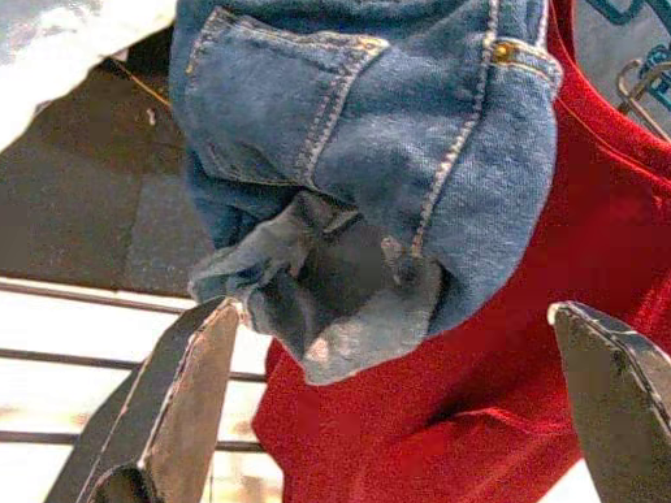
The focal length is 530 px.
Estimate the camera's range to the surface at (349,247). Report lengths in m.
0.312 m.
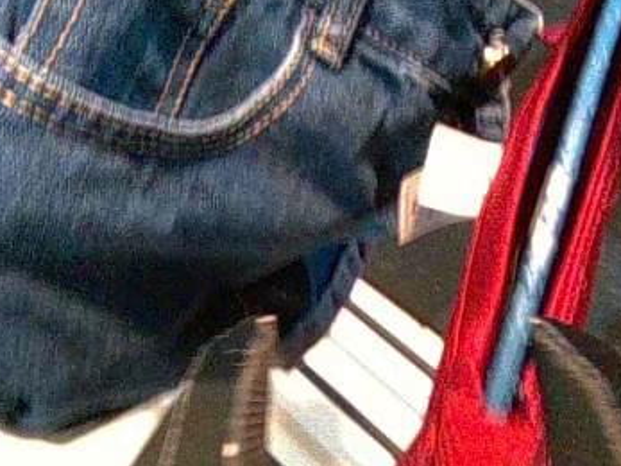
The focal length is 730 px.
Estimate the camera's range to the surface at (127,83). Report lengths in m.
0.196 m.
